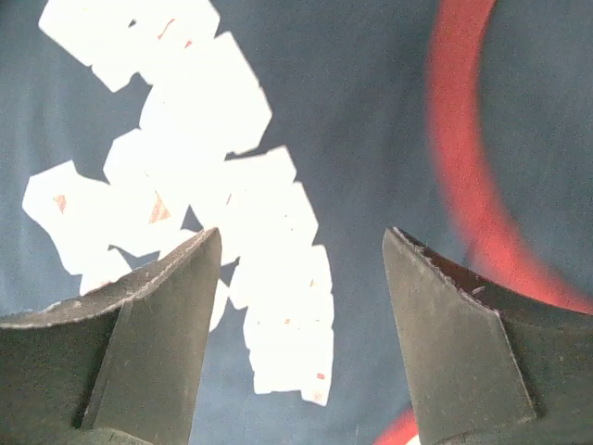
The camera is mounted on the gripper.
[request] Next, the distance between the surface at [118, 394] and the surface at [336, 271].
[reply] About 14.5 centimetres.
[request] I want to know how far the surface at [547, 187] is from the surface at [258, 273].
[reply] Estimated: 15.3 centimetres.
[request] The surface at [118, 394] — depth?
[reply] Roughly 6.1 centimetres.
